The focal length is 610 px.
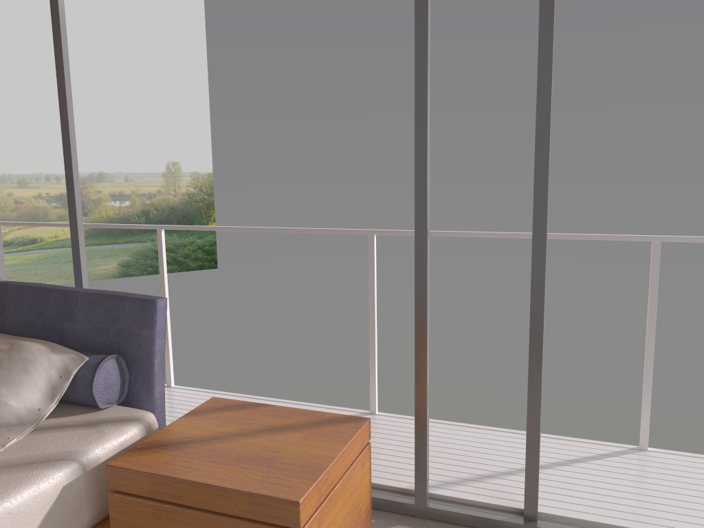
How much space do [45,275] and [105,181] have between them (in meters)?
3.71

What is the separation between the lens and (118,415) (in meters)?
2.12

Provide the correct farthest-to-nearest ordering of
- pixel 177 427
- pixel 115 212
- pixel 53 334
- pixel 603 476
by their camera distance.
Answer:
pixel 115 212 > pixel 603 476 > pixel 53 334 > pixel 177 427

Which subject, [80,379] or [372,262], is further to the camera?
[372,262]

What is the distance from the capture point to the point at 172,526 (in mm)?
1718

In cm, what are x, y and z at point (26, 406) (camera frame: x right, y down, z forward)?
(-108, 48, 203)

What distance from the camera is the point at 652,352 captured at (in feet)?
9.11

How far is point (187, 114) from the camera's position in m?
22.0

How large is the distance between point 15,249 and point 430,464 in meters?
20.5

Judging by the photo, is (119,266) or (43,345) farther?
(119,266)

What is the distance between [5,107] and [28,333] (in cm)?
1995

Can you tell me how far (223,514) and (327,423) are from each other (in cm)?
48

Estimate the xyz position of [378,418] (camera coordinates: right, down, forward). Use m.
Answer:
(0.14, 0.83, 3.27)

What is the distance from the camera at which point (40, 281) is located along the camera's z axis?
20.3 meters

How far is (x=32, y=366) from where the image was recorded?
6.96 ft

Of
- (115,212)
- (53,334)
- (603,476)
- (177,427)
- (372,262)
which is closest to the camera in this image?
(177,427)

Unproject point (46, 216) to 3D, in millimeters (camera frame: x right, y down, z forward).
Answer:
(-10093, -1555, 20136)

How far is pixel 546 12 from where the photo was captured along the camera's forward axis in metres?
2.05

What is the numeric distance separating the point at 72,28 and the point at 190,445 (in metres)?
21.5

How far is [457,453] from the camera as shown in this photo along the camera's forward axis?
9.37ft

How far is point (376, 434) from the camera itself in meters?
3.08

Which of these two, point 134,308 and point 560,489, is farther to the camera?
point 560,489

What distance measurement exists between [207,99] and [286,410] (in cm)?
2174
